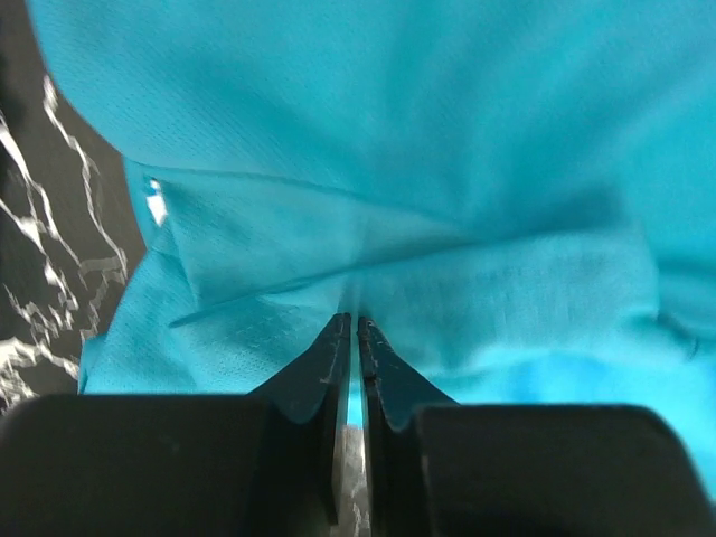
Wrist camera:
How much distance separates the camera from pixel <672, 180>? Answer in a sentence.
The camera is separated from pixel <672, 180> by 12.6 cm.

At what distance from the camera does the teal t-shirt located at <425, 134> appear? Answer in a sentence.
The distance from the camera to the teal t-shirt located at <425, 134> is 12.4 cm.

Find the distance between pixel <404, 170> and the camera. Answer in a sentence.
The range from the camera to pixel <404, 170> is 12.8 cm.

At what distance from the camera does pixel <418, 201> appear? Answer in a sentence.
Along the camera's viewing axis, pixel <418, 201> is 13.0 cm out.

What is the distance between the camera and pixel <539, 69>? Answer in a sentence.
Pixel <539, 69> is at a depth of 11.4 cm.

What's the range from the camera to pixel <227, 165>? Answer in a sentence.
The estimated depth of pixel <227, 165> from the camera is 12.6 cm.

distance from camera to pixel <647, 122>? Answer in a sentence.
The z-distance from the camera to pixel <647, 122> is 11.8 cm.

